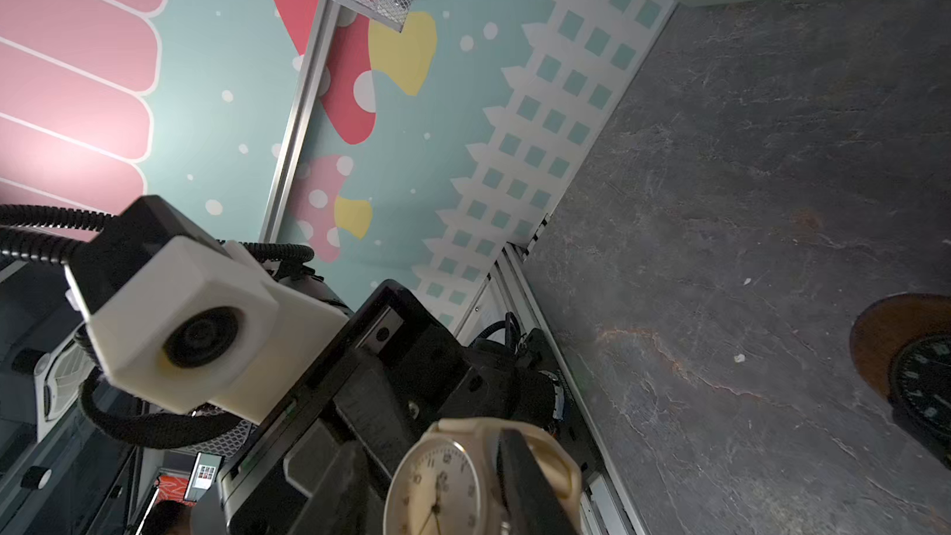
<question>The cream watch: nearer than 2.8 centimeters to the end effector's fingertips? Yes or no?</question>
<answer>yes</answer>
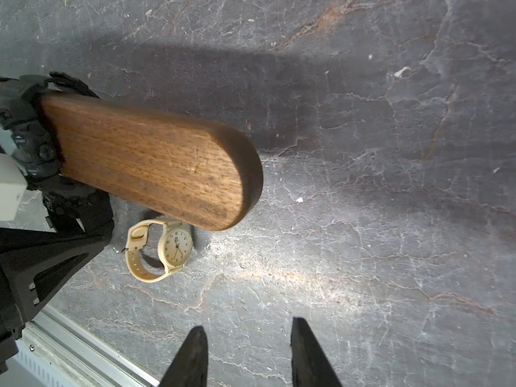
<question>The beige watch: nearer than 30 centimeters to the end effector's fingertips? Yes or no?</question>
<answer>yes</answer>
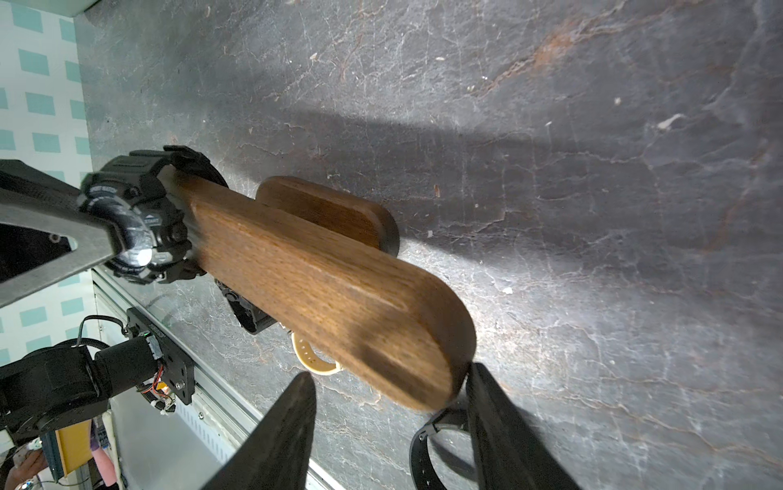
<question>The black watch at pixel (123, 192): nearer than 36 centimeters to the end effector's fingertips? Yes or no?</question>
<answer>yes</answer>
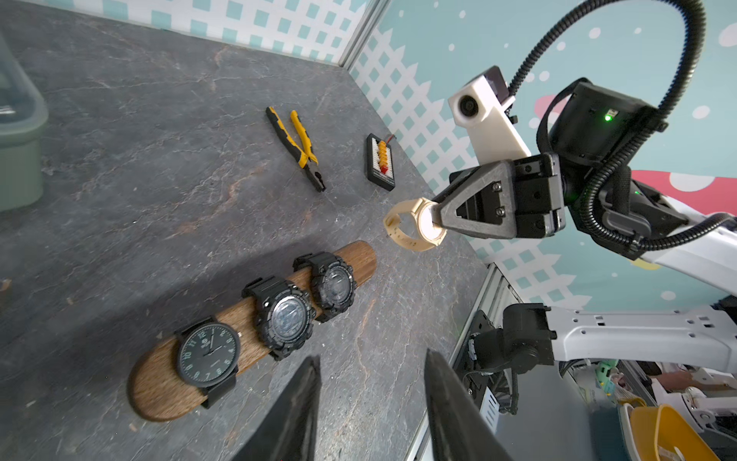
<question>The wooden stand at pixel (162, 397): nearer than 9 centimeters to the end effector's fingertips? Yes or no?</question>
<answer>no</answer>
